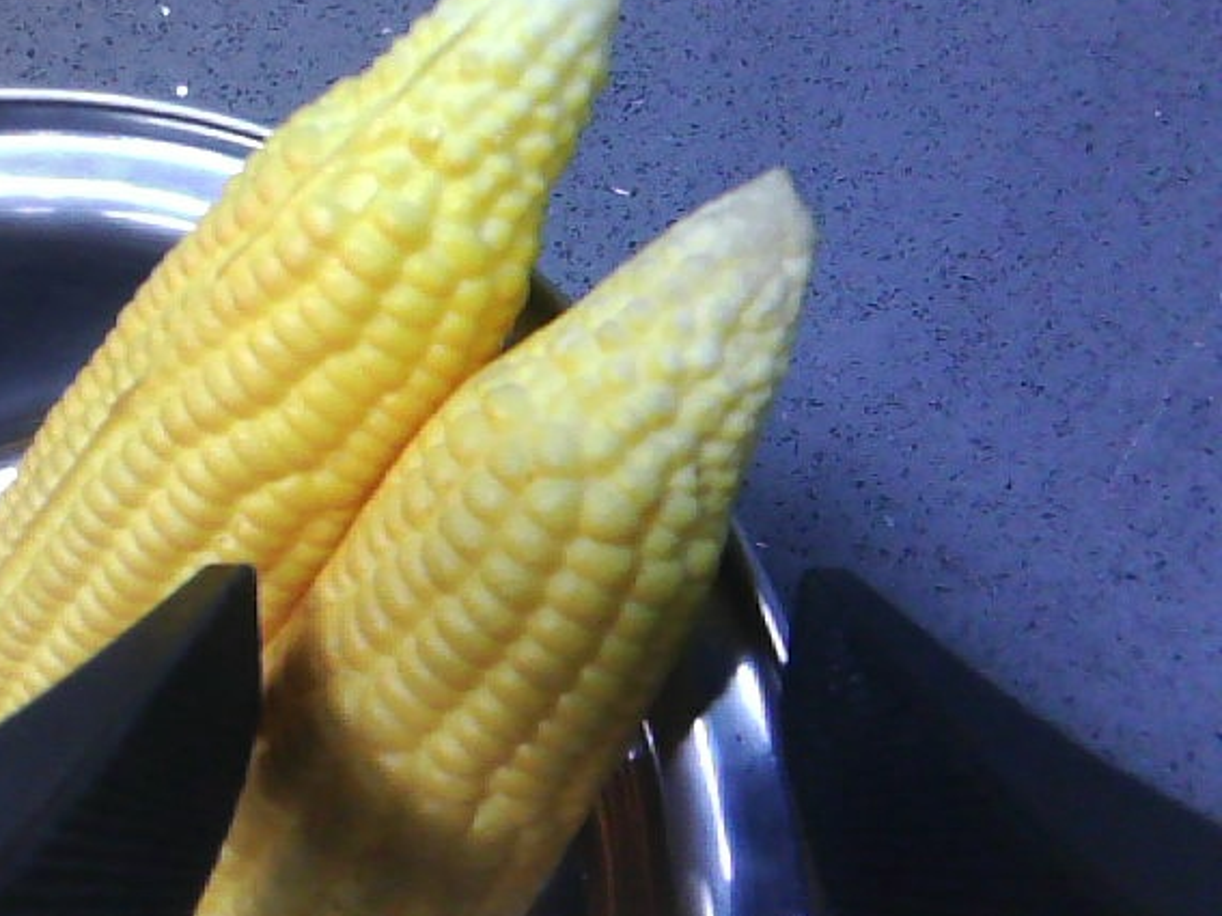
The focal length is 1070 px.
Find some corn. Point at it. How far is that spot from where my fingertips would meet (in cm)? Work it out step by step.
Where the fingertips would meet: at (543, 644), depth ≈ 12.0 cm
Corn: at (473, 662), depth ≈ 11.5 cm
Ahead = object depth − fingertip depth = 11.5 − 12.0 = -0.5 cm
Right of the fingertips ≈ -0.8 cm
Down from the fingertips ≈ 0.1 cm
Distance = √(ahead² + right² + down²) = √((-0.5)² + (-0.8)² + 0.1²) = 0.9 cm
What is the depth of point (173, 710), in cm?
8.6
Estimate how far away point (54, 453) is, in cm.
14.1
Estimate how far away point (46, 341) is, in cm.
19.0
